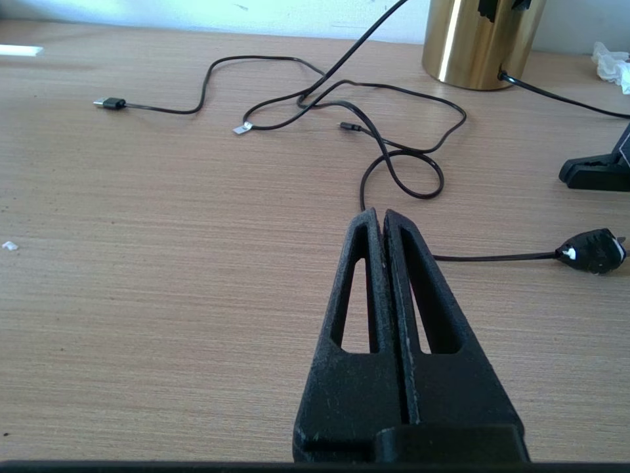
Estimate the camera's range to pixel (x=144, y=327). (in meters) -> Roughly 0.277 m.
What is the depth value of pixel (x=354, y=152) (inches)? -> Looks like 15.6 in.
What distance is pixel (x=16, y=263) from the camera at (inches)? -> Looks like 12.4 in.
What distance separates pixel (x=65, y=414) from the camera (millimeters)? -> 241 mm from the camera.
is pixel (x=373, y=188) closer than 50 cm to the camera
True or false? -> True.
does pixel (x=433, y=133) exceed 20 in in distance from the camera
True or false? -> False.
